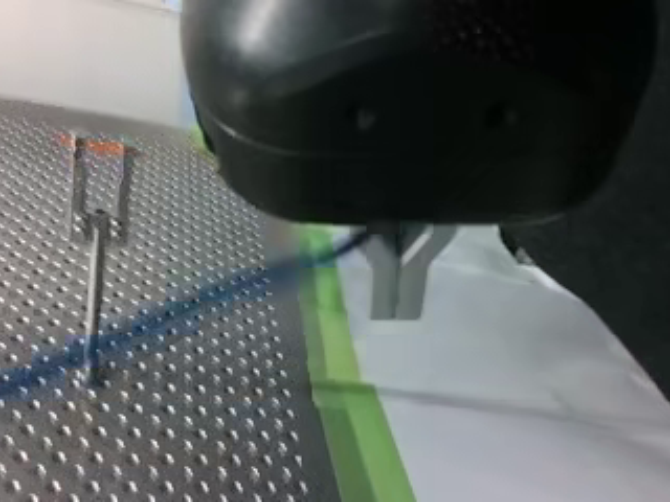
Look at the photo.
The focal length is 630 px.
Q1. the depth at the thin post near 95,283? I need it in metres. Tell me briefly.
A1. Looks like 0.384 m.

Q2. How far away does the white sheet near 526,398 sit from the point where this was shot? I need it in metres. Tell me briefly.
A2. 0.529 m from the camera.

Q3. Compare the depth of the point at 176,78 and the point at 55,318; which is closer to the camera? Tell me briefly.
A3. Looks like the point at 55,318.

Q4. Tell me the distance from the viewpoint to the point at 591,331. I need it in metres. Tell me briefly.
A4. 0.667 m.

